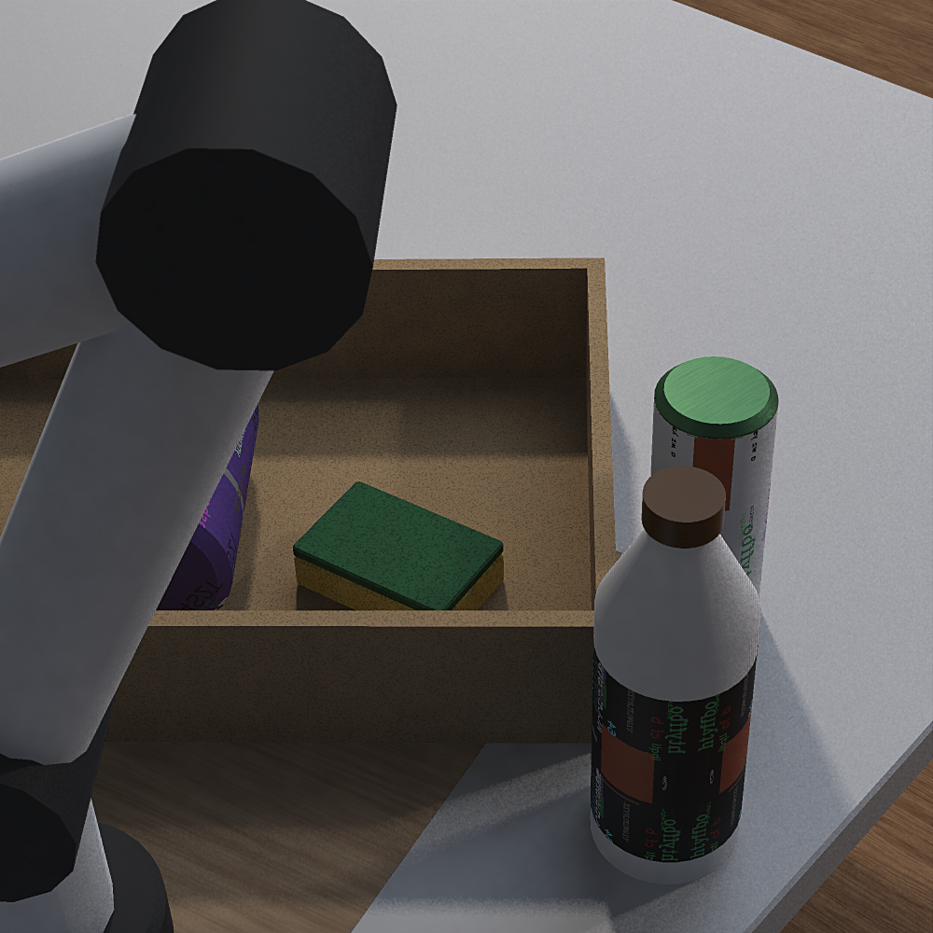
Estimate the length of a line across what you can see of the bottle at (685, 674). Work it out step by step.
Real size: about 6.2 cm
Edges: (592, 672), (753, 677)
Size in pixels = sqrt((753 - 592)^2 + (677 - 672)^2) = 161 px
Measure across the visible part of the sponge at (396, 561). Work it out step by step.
Real size: about 9.0 cm
Edges: (312, 526), (486, 599)
Size in pixels = sqrt((486 - 312)^2 + (599 - 526)^2) = 189 px
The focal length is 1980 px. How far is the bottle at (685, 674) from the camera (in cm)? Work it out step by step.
Distance = focal length * real size / size in pixels = 1980 * 6.2 / 161 = 76.2 cm
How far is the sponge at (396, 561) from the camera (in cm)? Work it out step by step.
Distance = focal length * real size / size in pixels = 1980 * 9.0 / 189 = 94.3 cm
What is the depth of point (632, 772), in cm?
78.0
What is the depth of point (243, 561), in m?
0.965
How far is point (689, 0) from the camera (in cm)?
259.7
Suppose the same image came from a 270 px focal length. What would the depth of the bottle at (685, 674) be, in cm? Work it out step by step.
Distance = focal length * real size / size in pixels = 270 * 6.2 / 161 = 10.4 cm
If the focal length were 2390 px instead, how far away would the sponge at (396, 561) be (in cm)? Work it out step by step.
Distance = focal length * real size / size in pixels = 2390 * 9.0 / 189 = 113.8 cm
